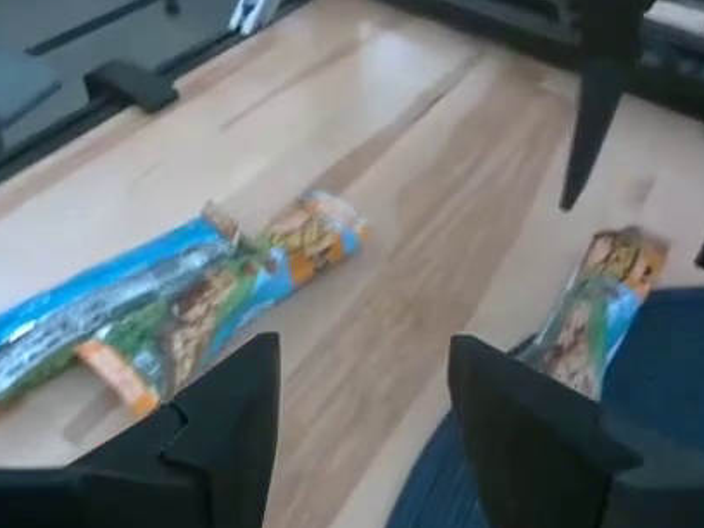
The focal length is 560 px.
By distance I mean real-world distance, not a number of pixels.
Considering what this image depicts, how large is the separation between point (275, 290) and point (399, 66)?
0.215 meters

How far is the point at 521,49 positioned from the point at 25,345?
367 mm

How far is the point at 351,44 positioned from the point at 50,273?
0.843 ft

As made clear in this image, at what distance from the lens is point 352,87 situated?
0.359m

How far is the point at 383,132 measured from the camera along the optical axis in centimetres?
33.2

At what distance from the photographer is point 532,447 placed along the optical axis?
0.076 meters

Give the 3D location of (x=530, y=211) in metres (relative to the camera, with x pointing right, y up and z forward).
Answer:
(0.093, 0.028, 0.300)

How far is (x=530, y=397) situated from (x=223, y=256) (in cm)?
17.7

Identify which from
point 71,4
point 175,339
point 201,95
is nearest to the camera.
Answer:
point 175,339

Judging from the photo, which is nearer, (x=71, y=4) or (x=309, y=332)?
(x=309, y=332)

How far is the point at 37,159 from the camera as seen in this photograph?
0.287m

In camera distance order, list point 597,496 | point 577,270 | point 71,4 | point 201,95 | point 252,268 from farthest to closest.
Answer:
point 71,4, point 201,95, point 577,270, point 252,268, point 597,496

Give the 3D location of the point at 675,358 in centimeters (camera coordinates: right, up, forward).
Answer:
(13.7, -4.0, 24.7)

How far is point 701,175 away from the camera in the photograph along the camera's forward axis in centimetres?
33.5

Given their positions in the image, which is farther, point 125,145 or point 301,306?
point 125,145

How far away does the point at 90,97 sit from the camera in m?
0.325

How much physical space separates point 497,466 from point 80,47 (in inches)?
80.16

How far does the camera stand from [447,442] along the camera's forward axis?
0.212 metres

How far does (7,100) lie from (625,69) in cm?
53.2

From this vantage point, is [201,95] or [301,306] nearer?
[301,306]

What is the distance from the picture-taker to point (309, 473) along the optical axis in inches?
7.88

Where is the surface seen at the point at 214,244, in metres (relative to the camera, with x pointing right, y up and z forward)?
(-0.061, 0.009, 0.243)

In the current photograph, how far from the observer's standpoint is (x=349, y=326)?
9.51 inches
